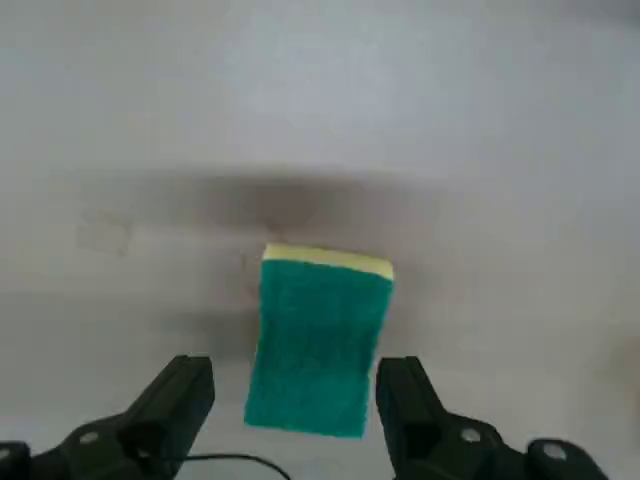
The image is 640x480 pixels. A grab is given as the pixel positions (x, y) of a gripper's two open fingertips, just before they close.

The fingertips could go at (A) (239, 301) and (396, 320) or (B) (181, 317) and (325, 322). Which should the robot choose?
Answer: A

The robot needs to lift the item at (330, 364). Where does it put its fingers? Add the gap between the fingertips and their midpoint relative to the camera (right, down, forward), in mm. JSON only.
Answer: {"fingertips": [[241, 321], [387, 340]], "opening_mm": 85, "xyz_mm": [-4, 50, 221]}

